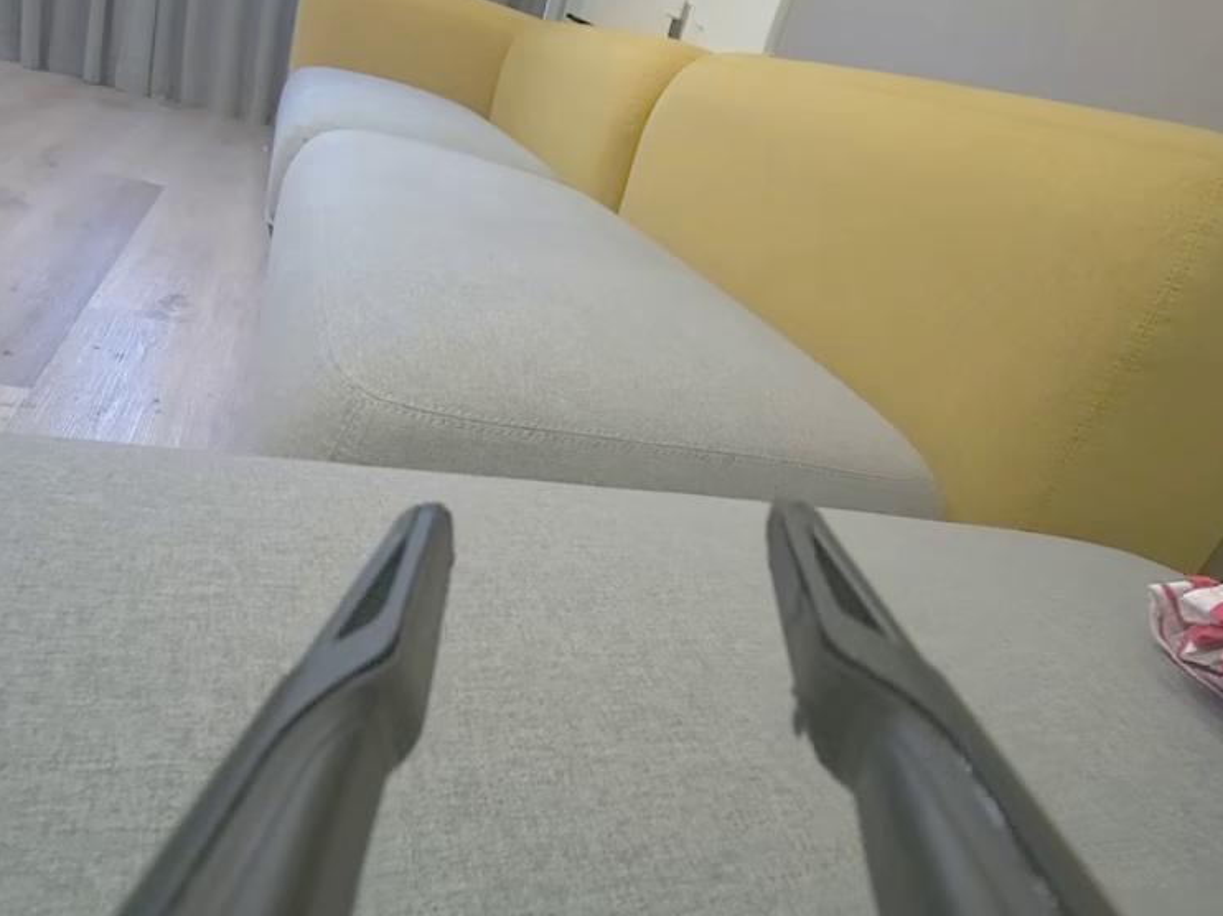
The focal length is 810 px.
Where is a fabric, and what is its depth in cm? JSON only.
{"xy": [1060, 274], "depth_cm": 69.5}
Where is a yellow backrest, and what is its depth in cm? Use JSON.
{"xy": [584, 76], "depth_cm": 181.7}
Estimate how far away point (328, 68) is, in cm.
242.7
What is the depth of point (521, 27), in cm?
248.1
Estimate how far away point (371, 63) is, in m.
2.434
